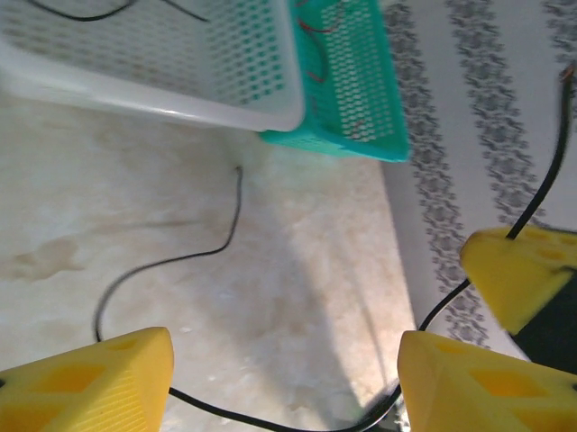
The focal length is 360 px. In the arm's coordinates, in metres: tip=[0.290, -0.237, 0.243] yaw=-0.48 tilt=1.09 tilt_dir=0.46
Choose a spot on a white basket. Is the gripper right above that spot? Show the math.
White basket: at (225, 71)
Spot straight below the gripper: (27, 342)
Error right in the picture: about 0.113 m
Error up in the picture: about 0.280 m
Picture right, in the arm's axes = (cos(yaw), sin(yaw)) = (cos(-0.48), sin(-0.48)) = (0.887, -0.462)
Picture up, in the arm's axes = (-sin(yaw), cos(yaw)) = (0.462, 0.887)
Move = error right * picture right + error up * picture up = 0.113 * (0.887, -0.462) + 0.280 * (0.462, 0.887) = (0.230, 0.196) m
Goal = tip + move = (0.290, -0.237) + (0.230, 0.196) = (0.520, -0.041) m
Distance to move = sqrt(0.230^2 + 0.196^2) = 0.302 m
Lined up (within 0.02 m)? 0.302 >= 0.02, so no
